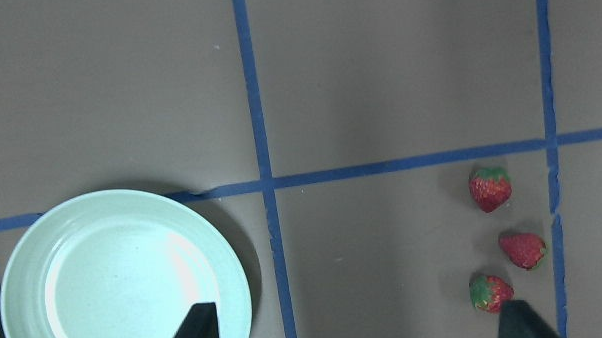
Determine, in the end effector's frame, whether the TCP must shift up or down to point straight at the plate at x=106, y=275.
Down.
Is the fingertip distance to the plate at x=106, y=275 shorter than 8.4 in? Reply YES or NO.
NO.
